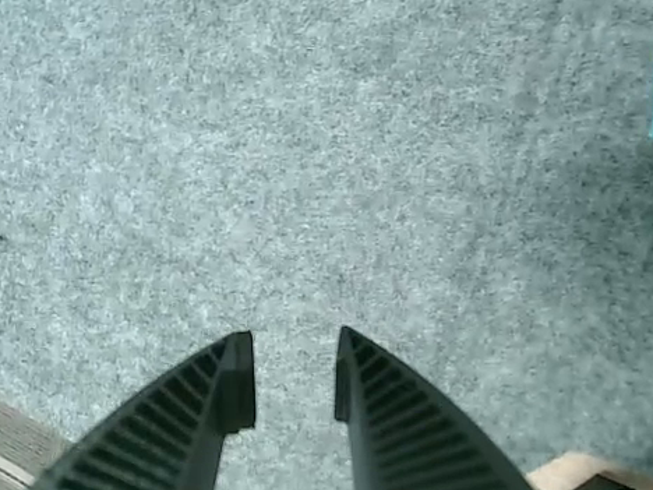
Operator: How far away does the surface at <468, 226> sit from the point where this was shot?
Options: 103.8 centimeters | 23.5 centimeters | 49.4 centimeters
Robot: 23.5 centimeters
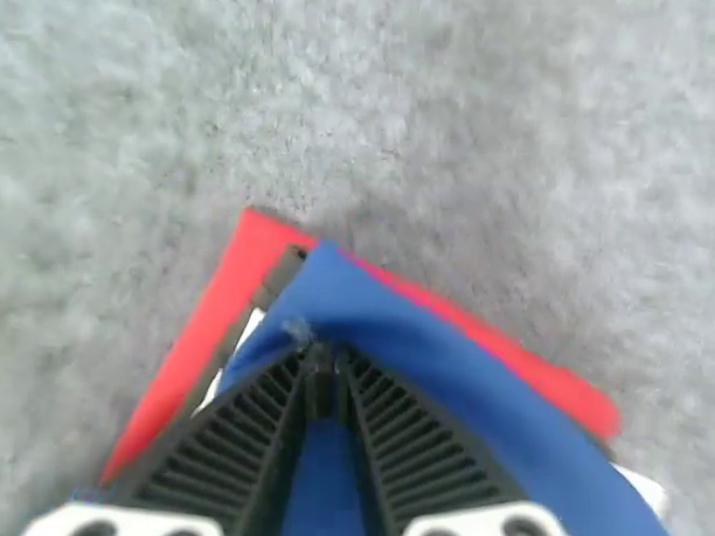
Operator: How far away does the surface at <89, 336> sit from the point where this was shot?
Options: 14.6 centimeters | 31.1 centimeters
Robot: 14.6 centimeters
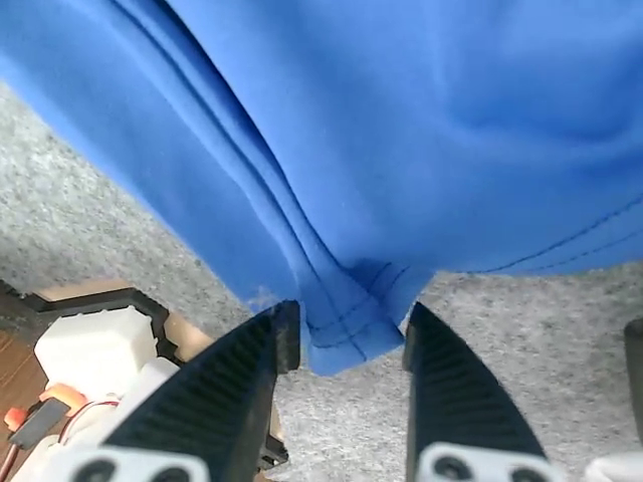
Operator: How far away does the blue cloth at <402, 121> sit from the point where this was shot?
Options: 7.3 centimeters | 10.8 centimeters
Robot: 10.8 centimeters
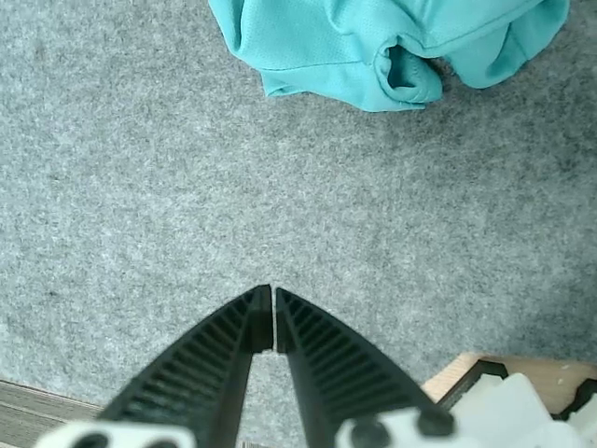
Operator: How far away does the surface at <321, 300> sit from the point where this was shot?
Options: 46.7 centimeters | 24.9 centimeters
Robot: 24.9 centimeters
